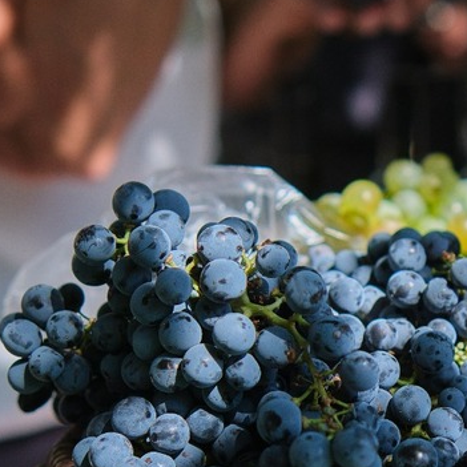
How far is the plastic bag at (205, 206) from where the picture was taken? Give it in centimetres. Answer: About 89.7 centimetres.
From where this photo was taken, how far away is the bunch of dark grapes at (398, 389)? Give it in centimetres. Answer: About 77.1 centimetres.
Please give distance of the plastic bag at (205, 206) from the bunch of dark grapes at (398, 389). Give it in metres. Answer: About 0.189 metres.
